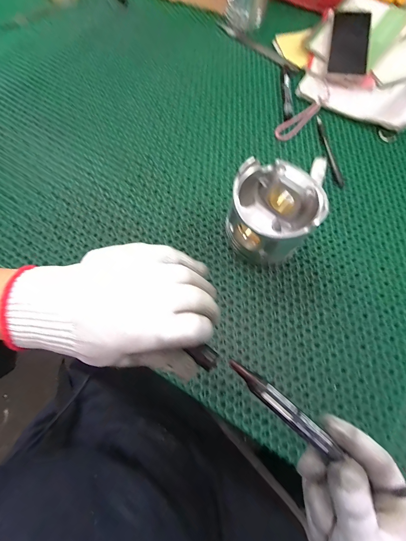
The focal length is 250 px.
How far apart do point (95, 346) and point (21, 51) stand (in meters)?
0.682

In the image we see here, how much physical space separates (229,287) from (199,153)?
0.803ft

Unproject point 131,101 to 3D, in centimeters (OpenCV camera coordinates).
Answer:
(-13.6, -32.0, 47.6)

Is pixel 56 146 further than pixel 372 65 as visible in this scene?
No

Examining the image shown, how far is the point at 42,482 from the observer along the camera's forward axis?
199 mm

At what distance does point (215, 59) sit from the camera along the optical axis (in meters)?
0.518

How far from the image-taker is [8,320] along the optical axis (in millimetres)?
166

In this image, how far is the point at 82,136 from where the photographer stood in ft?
1.476

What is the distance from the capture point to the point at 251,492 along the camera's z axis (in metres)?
0.415

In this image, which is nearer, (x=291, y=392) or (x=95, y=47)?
(x=291, y=392)

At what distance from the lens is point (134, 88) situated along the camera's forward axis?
48.7 cm

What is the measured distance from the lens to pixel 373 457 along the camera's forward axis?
17.9 cm

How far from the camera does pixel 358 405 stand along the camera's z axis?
1.013ft

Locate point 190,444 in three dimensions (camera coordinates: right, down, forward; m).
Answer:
(-0.021, 0.308, 0.444)

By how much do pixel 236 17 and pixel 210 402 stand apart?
2.480ft

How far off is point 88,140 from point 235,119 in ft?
0.889

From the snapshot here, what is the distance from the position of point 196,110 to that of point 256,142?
129mm

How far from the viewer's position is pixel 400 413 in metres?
0.308

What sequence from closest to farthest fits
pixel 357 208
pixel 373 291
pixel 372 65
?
pixel 373 291 < pixel 357 208 < pixel 372 65

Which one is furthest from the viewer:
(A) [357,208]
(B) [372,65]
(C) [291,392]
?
(B) [372,65]

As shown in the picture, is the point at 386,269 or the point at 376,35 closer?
the point at 386,269

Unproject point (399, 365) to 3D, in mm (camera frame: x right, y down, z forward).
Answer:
(255, 123, 325)

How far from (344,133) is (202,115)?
264mm
